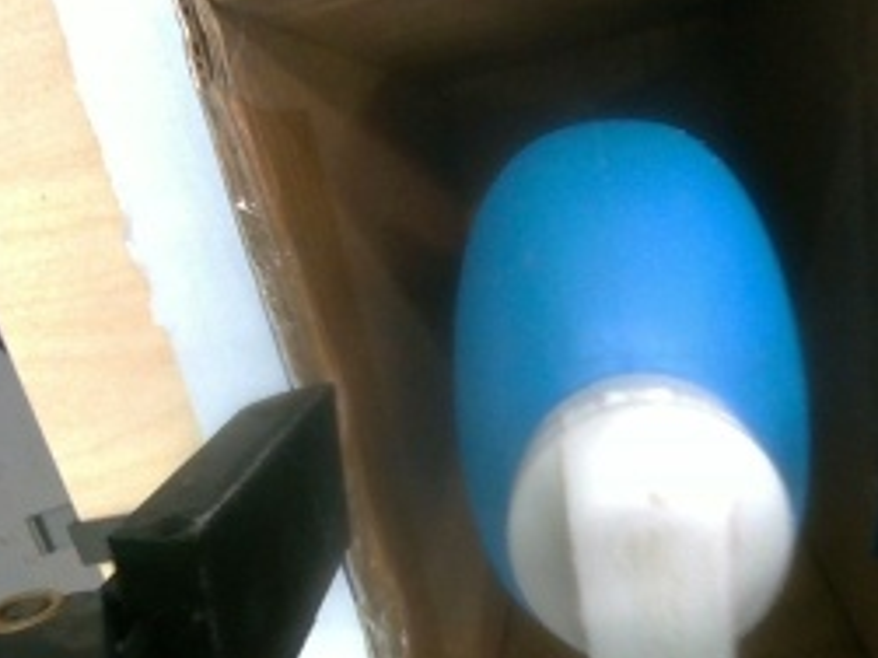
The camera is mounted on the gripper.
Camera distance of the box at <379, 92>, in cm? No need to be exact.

approximately 17 cm

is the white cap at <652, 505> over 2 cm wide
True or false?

true

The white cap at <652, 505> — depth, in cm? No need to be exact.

approximately 8 cm

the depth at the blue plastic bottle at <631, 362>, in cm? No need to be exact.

approximately 9 cm

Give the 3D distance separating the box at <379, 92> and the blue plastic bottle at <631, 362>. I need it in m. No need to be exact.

approximately 0.11 m

